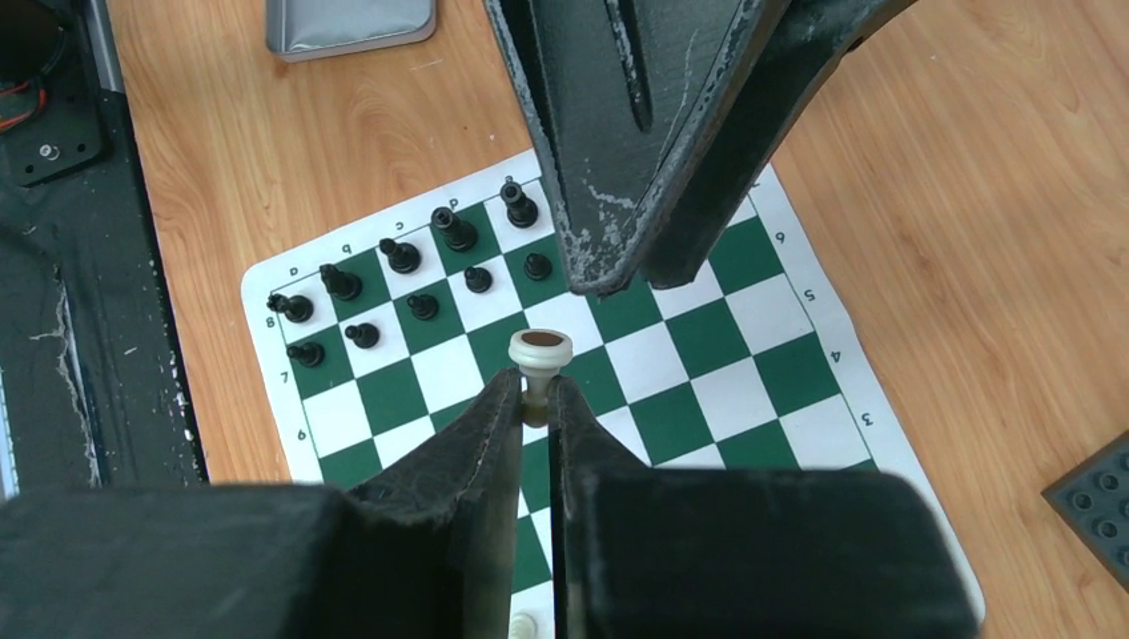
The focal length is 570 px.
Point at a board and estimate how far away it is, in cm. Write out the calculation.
Position in the image: (727, 356)
Endpoints: (253, 267), (883, 394)
Span in the image = √((883 - 253)² + (394 - 267)²) = 643 px
Real span ≈ 38.7 cm
Depth = focal length × real span / span in the image = 570 × 38.7 / 643 = 34.3 cm
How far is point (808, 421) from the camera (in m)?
0.31
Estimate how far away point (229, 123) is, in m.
0.39
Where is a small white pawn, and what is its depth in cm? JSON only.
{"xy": [538, 346], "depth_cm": 13.6}
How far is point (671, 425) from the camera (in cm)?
32.0
